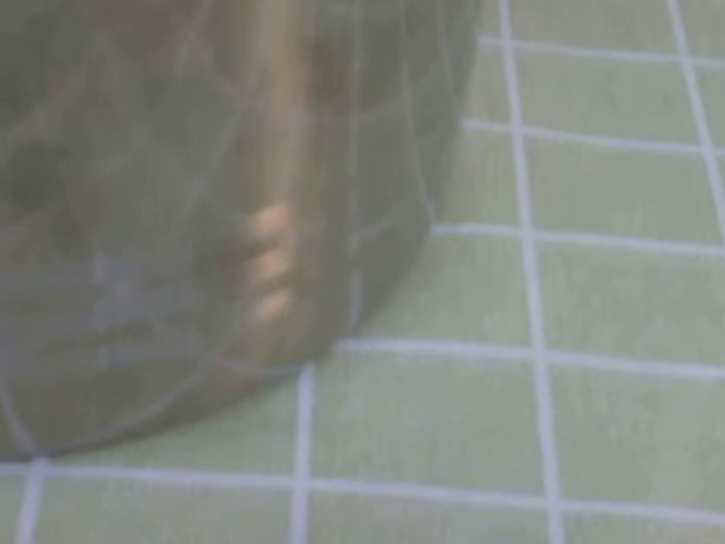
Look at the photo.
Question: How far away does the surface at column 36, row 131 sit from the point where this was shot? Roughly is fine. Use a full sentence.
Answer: Seen from the camera, the surface at column 36, row 131 lies at a depth of 25 centimeters.

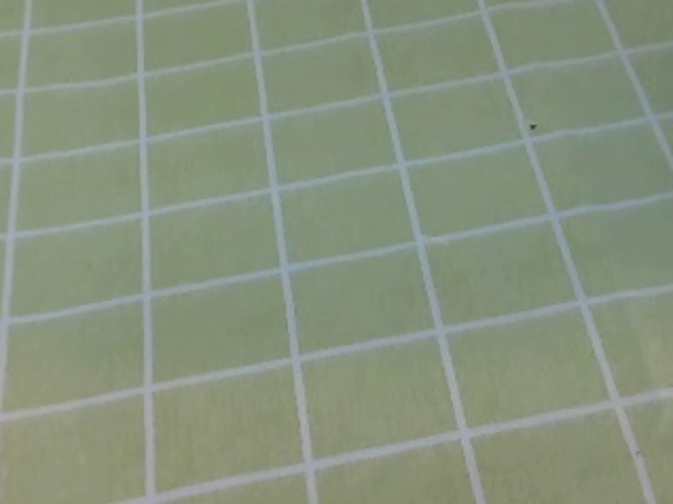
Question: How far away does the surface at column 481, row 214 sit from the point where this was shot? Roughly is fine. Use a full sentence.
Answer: Seen from the camera, the surface at column 481, row 214 lies at a depth of 46 centimeters.

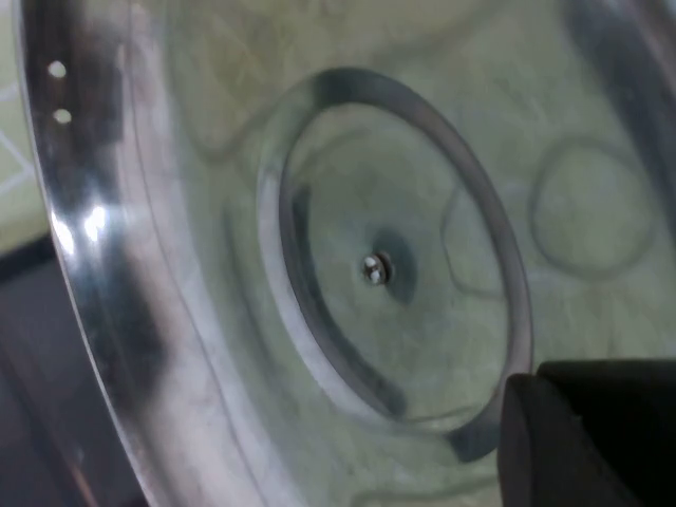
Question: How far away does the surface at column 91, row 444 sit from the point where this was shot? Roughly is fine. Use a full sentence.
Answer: Seen from the camera, the surface at column 91, row 444 lies at a depth of 31 centimeters.

